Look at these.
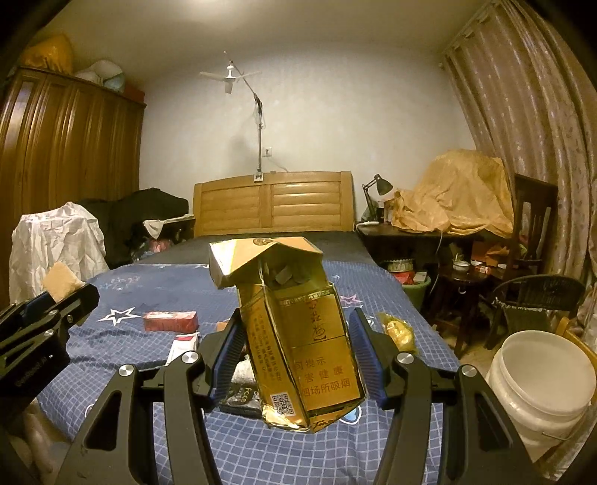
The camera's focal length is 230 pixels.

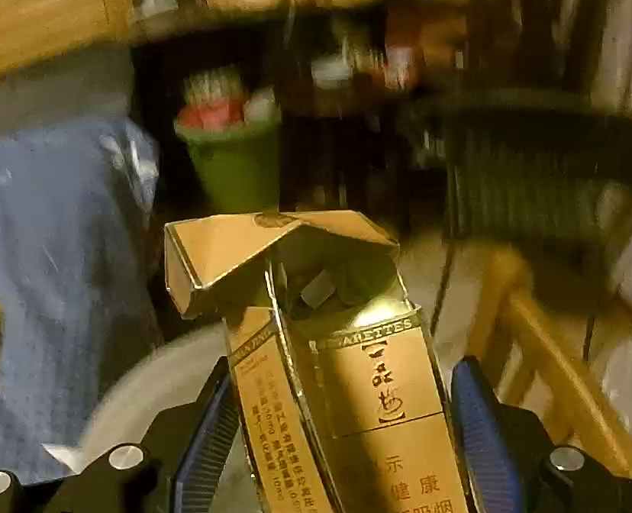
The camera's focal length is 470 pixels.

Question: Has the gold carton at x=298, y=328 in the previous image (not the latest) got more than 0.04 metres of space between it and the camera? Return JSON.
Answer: {"estimate": true}

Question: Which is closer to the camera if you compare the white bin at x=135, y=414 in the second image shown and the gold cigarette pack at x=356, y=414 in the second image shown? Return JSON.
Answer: {"estimate": "gold cigarette pack"}

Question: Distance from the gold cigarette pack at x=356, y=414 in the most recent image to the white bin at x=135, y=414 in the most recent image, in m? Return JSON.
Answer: {"estimate_m": 0.24}

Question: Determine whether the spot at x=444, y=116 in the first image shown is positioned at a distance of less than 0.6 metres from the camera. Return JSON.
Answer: {"estimate": false}

